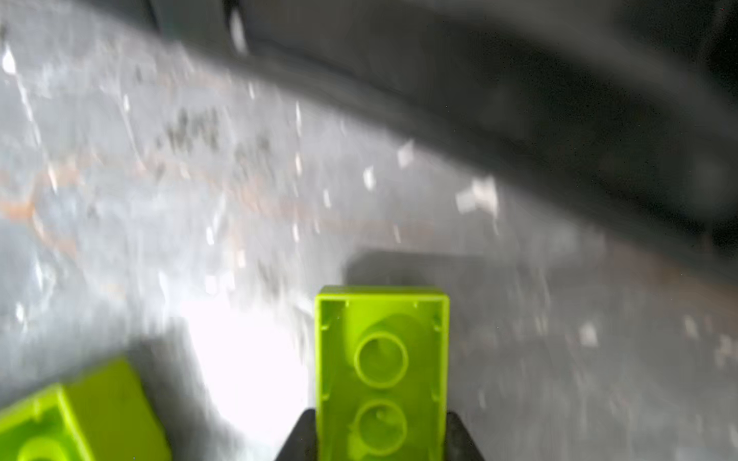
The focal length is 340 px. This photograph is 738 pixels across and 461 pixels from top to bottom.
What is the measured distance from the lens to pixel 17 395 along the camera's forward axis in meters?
0.11

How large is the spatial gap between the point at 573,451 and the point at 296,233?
9.7 cm

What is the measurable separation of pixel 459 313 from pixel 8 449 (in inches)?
4.72

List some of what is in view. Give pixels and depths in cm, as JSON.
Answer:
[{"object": "green brick", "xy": [382, 348], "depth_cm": 8.2}]

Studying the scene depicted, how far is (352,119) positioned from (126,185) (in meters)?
0.07

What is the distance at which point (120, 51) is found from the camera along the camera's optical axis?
3.88 inches

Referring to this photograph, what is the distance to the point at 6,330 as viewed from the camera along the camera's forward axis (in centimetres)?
10.8

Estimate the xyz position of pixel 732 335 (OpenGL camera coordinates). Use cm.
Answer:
(9.8, -2.6, -8.8)

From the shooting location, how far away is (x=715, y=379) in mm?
89

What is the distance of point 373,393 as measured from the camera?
0.08 meters

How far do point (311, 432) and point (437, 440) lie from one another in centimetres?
2.9

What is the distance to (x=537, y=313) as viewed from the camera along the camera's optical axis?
0.09 meters

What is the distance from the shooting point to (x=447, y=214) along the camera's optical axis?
0.09m

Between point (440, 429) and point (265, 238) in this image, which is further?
point (265, 238)

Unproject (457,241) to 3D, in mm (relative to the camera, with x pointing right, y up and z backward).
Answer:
(24, -3, -93)

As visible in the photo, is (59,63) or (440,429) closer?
(440,429)

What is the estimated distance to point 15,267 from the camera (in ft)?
0.35
